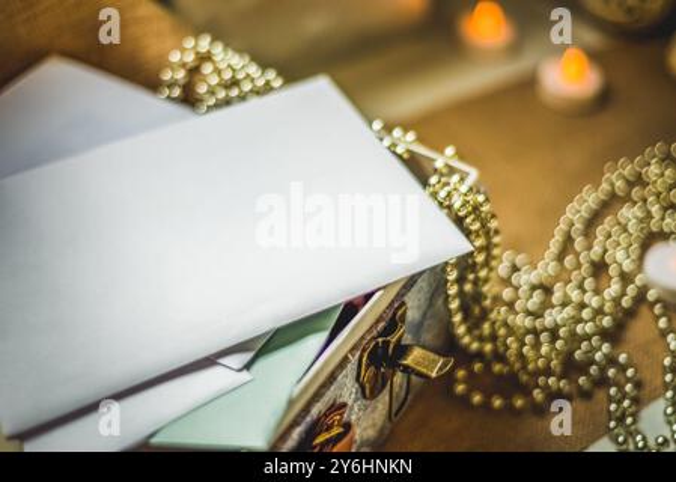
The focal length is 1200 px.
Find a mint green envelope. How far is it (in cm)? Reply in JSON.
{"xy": [256, 395], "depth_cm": 48.5}
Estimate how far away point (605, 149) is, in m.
0.69
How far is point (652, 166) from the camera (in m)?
0.68
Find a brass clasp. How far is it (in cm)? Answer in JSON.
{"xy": [396, 362], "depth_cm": 52.9}
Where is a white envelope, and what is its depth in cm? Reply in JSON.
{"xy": [137, 411], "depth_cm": 47.8}
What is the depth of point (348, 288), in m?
0.50
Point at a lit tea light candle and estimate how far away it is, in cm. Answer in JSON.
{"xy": [571, 82], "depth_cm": 72.0}
